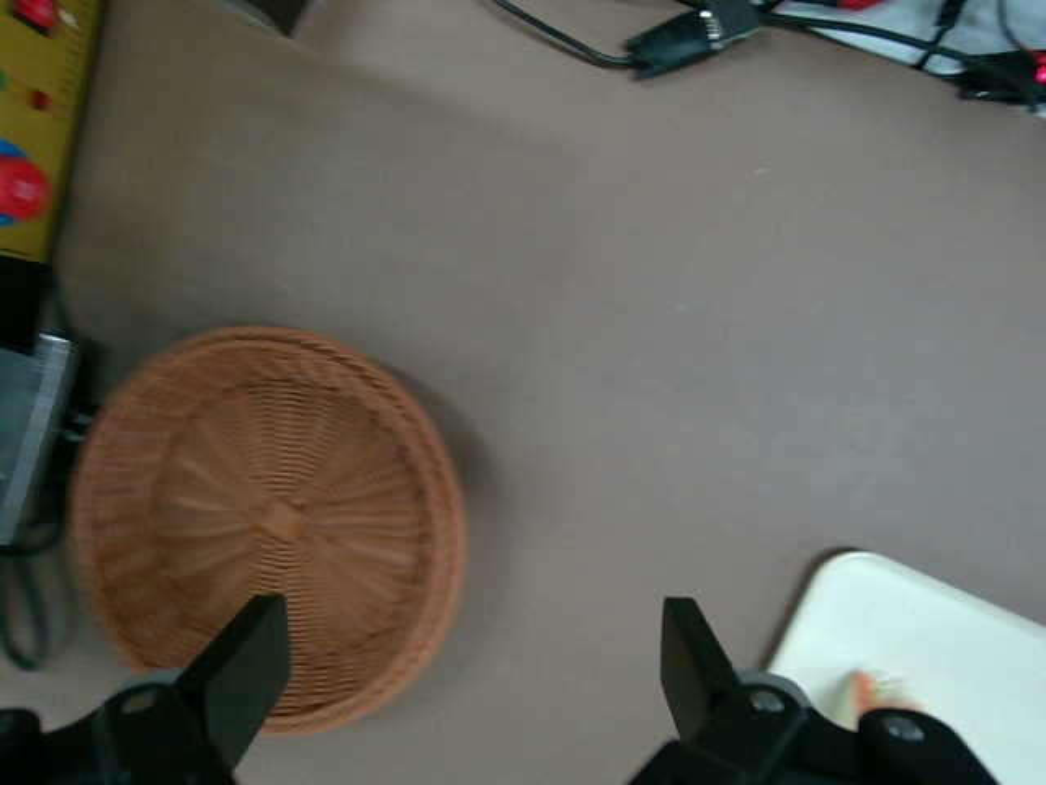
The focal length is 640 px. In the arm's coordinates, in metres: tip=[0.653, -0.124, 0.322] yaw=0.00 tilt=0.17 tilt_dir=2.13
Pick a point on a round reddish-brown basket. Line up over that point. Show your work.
Round reddish-brown basket: at (259, 462)
Where the gripper would land: (547, 460)
Gap right in the image ≈ -0.220 m
Gap up in the image ≈ 0.000 m
Image right, in the arm's axes = (cos(yaw), sin(yaw)) = (cos(0.00), sin(0.00)) = (1.000, 0.000)
Image up, in the arm's axes = (-sin(yaw), cos(yaw)) = (0.000, 1.000)
Move = gap right × image right + gap up × image up = -0.220 × (1.000, 0.000) + 0.000 × (0.000, 1.000) = (-0.220, 0.000) m
Target = tip + move = (0.653, -0.124) + (-0.220, 0.000) = (0.433, -0.124) m
Distance to move = √((-0.220)² + 0.000²) = 0.220 m
Lined up already (within 0.02 m)? 0.220 ≥ 0.02, so no
